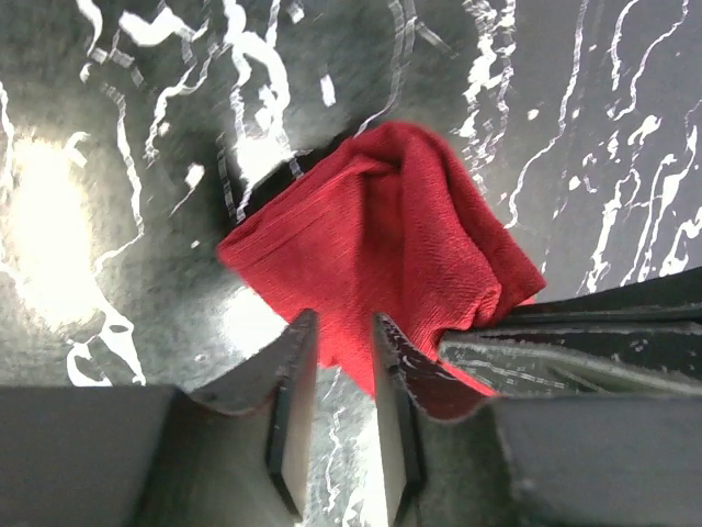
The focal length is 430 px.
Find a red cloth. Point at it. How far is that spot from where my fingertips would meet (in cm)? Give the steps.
Where the fingertips would meet: pixel (347, 323), depth ≈ 14.9 cm
Red cloth: pixel (386, 230), depth ≈ 15.7 cm
Ahead = object depth - fingertip depth = 15.7 - 14.9 = 0.8 cm
Right of the fingertips ≈ 1.4 cm
Down from the fingertips ≈ -3.3 cm
Straight-line distance = sqrt(ahead^2 + right^2 + down^2) = sqrt(0.8^2 + 1.4^2 + (-3.3)^2) = 3.7 cm
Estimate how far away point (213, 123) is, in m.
0.152
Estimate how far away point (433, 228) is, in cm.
13.6
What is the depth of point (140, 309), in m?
0.163
